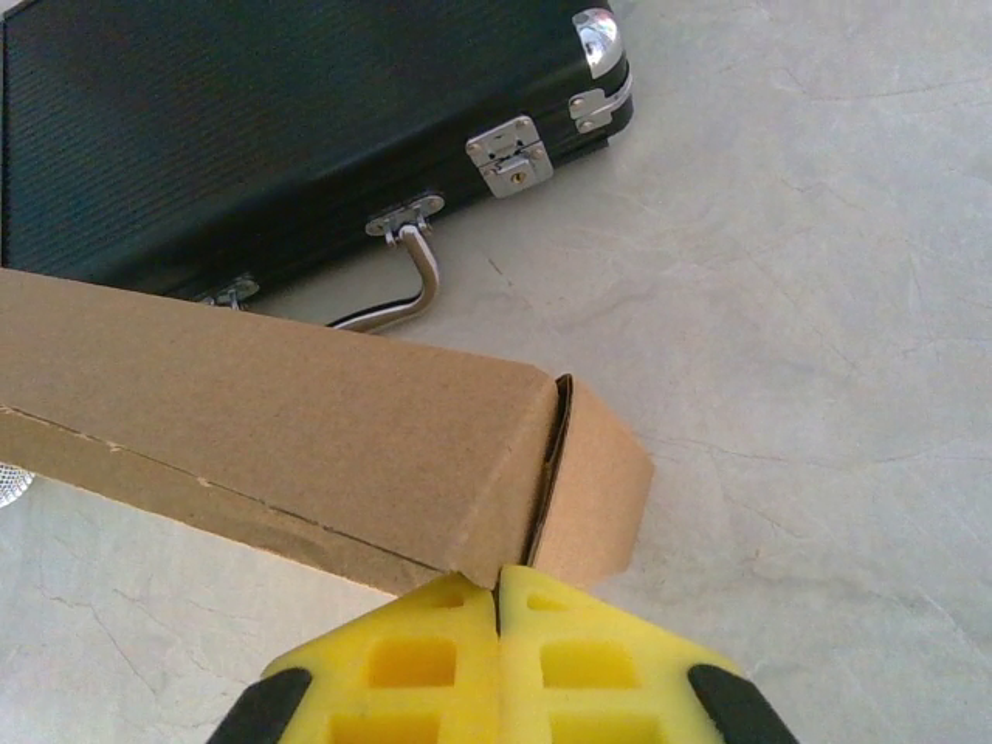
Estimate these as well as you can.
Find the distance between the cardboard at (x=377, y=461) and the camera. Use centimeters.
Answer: about 10.0cm
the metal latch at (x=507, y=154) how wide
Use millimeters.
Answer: about 26mm
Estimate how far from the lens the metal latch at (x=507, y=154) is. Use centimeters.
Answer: about 23.7cm
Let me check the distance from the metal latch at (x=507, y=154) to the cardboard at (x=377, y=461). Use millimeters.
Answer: about 171mm
